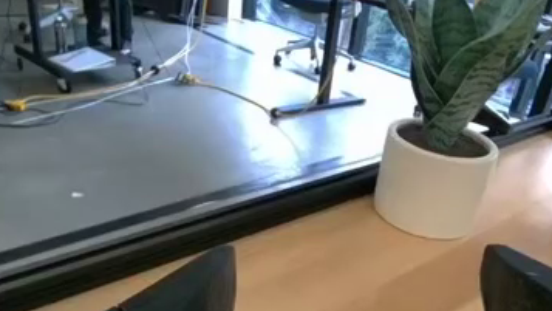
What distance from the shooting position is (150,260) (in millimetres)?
352

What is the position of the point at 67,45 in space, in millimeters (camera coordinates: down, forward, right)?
(-714, 3407, -1362)

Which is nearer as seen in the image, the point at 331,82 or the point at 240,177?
the point at 240,177

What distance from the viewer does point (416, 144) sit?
0.436 meters

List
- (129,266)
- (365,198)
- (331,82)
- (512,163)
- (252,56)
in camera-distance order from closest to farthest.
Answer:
(129,266) → (365,198) → (512,163) → (331,82) → (252,56)

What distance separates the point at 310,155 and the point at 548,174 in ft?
6.400

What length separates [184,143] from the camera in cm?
257.3

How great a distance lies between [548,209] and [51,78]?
3.259 meters

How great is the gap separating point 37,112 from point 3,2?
158.6 centimetres

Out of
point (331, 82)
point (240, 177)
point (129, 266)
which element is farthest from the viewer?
point (331, 82)

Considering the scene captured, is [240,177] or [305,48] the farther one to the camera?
[305,48]

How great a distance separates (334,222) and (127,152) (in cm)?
212.3

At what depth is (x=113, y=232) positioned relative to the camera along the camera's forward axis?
357mm

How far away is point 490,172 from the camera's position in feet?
1.351

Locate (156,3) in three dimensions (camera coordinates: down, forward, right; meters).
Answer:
(-1.138, 3.908, -0.891)

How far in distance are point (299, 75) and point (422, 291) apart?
3407 mm

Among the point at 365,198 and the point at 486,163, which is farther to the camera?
the point at 365,198

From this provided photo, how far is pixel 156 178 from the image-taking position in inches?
87.18

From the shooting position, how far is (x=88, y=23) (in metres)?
3.406

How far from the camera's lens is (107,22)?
3.432 meters

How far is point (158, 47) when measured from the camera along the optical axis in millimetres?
3960

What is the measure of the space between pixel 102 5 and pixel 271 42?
154.9 centimetres

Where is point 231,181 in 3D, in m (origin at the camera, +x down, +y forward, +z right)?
(0.118, 2.222, -0.194)
